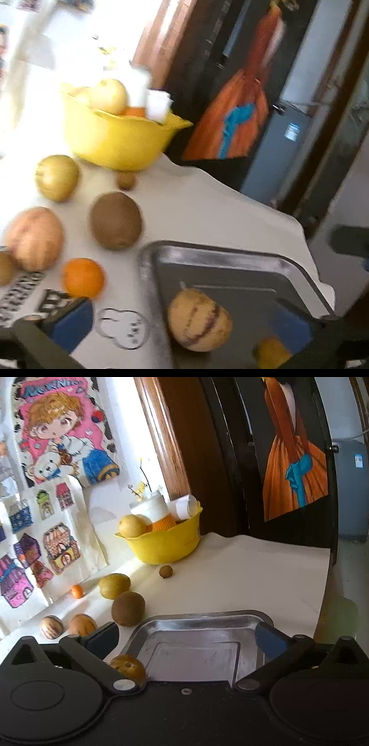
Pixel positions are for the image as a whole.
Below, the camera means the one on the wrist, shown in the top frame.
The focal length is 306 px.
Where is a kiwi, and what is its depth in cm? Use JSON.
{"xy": [115, 220], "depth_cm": 28.2}
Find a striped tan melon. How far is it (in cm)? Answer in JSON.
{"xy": [199, 325], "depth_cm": 20.4}
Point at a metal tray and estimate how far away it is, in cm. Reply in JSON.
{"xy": [220, 267], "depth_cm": 33.2}
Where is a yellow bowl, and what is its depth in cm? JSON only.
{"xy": [117, 140], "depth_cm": 40.0}
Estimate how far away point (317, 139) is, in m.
2.134
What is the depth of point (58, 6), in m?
0.315
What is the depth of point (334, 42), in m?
1.816
